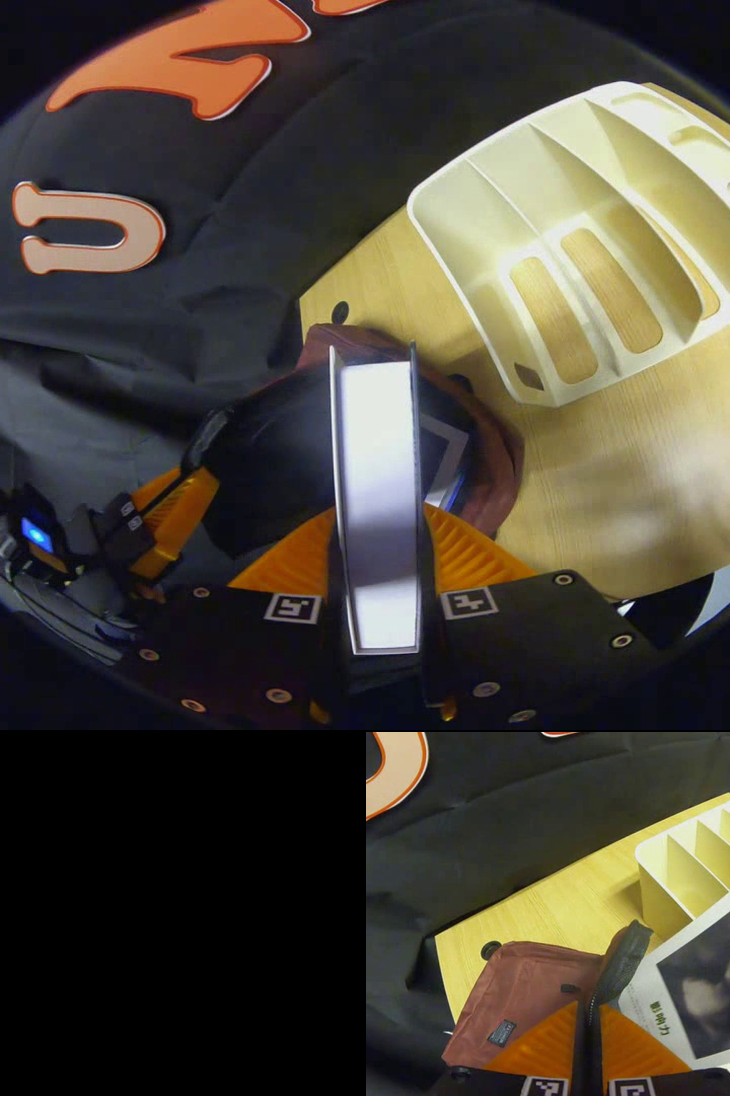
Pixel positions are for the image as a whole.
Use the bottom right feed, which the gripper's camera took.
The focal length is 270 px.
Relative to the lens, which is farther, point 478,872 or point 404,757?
point 478,872

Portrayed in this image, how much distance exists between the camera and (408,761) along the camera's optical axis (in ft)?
0.95

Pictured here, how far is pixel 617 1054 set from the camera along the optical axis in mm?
89

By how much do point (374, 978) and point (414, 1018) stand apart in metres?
0.14

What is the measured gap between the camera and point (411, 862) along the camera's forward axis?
0.47 metres

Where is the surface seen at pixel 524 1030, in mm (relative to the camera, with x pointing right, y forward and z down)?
(-40, 354, 195)

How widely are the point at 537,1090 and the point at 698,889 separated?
0.47m

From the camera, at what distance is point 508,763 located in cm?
36.4

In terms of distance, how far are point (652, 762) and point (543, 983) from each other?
0.57m

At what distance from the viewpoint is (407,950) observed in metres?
0.59

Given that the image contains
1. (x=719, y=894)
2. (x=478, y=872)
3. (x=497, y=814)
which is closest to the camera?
(x=719, y=894)

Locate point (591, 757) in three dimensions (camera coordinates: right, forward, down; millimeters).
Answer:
(73, 407, -334)

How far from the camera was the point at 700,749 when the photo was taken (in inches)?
18.52

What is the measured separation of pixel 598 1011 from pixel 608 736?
0.51 meters

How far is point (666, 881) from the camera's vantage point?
0.51m

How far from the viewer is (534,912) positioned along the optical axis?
0.64 m

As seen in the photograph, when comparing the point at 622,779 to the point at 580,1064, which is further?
the point at 622,779
